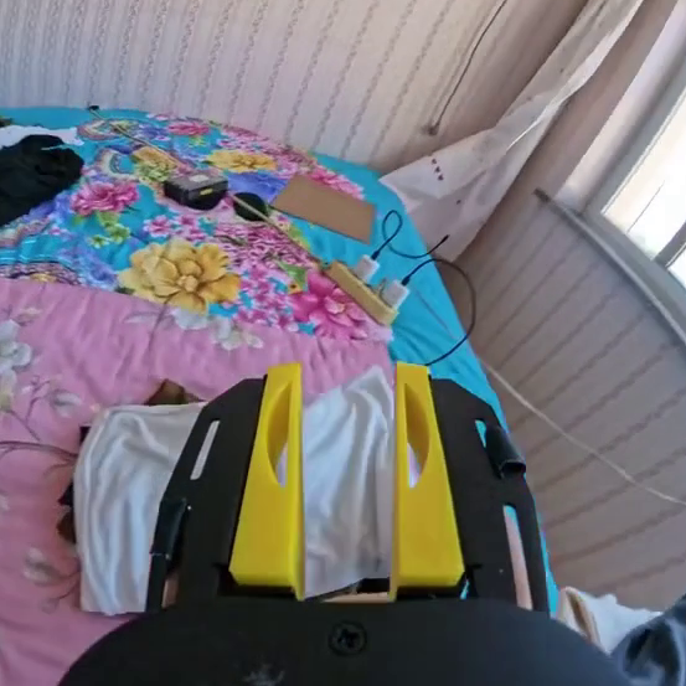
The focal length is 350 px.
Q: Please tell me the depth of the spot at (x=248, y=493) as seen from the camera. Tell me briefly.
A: Depth: 2.8 inches.
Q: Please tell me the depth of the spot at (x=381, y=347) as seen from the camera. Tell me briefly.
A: Depth: 23.5 inches.
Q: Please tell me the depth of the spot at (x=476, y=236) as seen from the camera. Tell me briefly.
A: Depth: 53.4 inches.
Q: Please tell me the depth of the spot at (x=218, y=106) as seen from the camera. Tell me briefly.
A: Depth: 41.0 inches.
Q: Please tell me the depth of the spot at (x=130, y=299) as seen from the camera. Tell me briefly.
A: Depth: 17.6 inches.
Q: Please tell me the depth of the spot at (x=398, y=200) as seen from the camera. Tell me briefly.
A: Depth: 45.9 inches.
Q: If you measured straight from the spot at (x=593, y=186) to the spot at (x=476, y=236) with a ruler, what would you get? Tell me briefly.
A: They're about 20.3 inches apart.
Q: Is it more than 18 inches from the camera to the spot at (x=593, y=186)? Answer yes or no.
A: Yes
